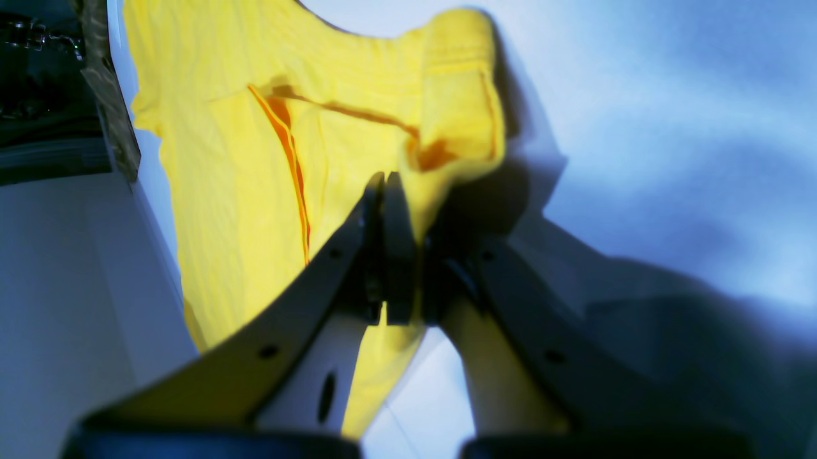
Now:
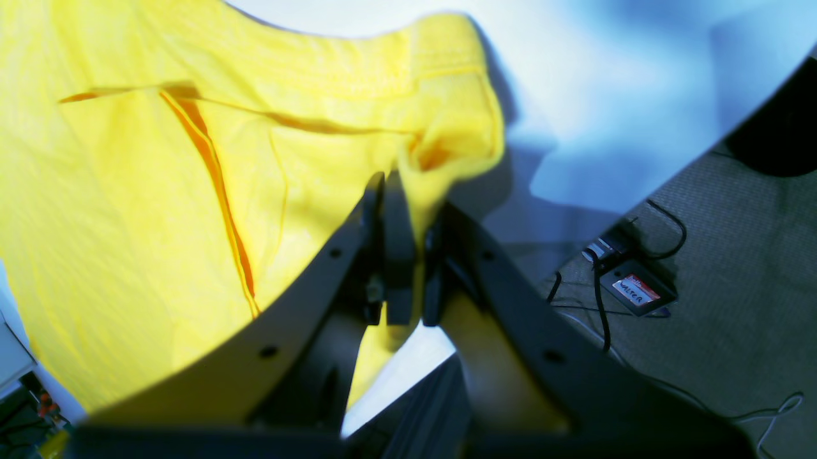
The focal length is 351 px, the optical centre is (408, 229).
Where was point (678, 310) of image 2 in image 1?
out of view
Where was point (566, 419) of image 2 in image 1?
on the gripper
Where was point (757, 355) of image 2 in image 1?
out of view
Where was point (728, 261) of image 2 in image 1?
out of view
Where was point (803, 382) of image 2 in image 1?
out of view
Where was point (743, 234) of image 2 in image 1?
out of view
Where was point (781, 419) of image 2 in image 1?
out of view
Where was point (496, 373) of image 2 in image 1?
on the gripper
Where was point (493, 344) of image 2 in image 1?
on the gripper
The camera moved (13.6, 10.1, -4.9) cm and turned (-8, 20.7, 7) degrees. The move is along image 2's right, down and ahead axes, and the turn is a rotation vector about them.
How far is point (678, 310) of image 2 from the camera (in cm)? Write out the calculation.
Same point in image 1: out of view, so can't triangulate
Estimated depth ≈ 81.3 cm
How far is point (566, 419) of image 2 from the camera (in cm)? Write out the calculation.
Same point in image 1: it moves with the camera, so can't triangulate
Estimated depth ≈ 4.7 cm
